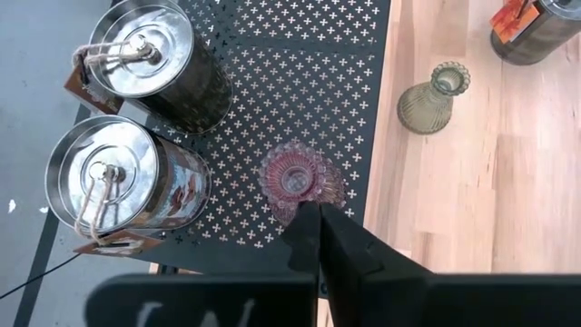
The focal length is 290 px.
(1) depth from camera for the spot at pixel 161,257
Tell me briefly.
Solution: About 10.2 in.
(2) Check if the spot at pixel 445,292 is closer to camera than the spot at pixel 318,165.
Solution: yes
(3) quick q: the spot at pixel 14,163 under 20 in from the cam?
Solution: no
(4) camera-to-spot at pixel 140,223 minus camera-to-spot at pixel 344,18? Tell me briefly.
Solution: Close to -3.6 in.
